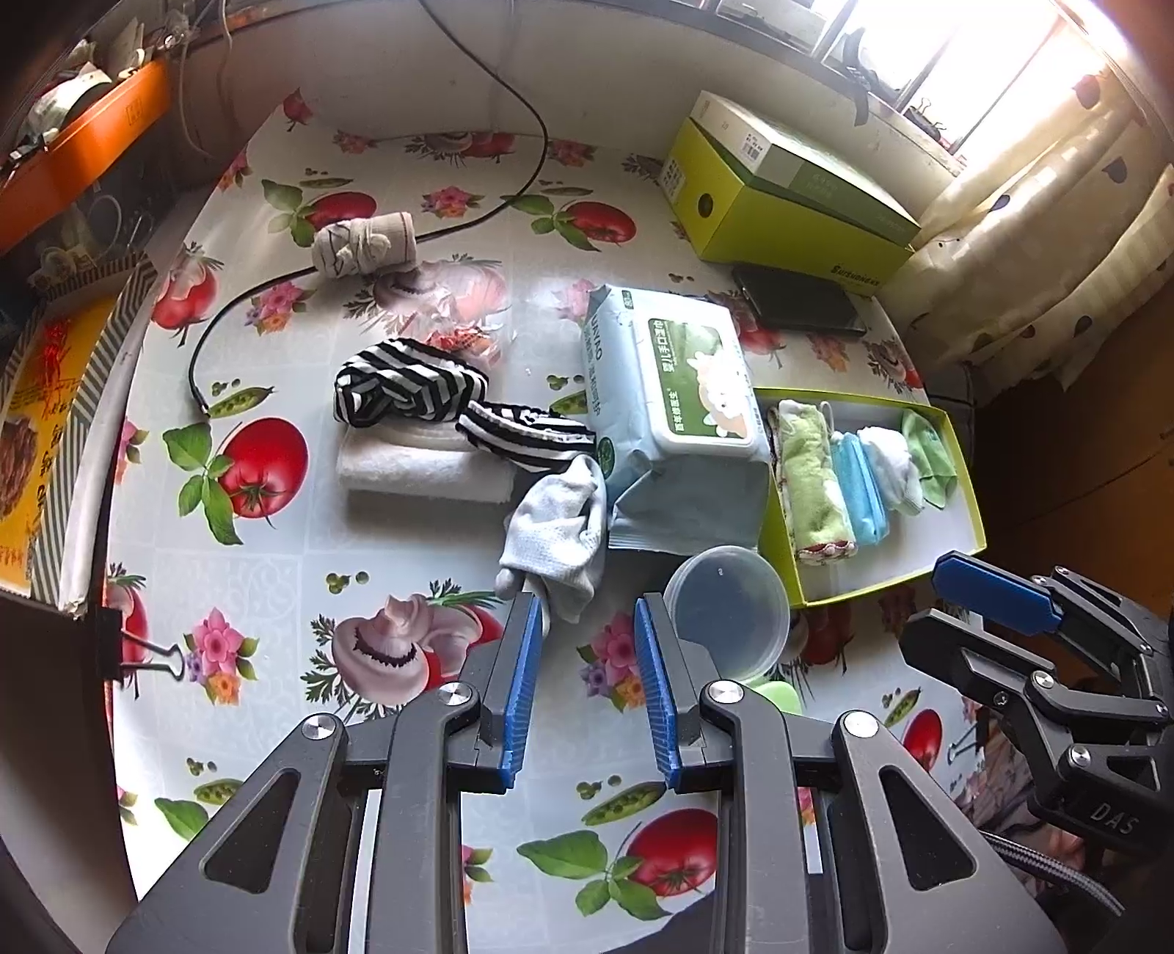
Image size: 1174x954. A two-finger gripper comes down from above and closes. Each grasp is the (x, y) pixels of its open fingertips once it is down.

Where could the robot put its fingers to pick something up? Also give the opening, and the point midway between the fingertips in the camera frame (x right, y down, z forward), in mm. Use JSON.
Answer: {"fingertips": [[309, 265], [420, 241]], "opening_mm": 90, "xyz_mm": [-168, -184, 280]}

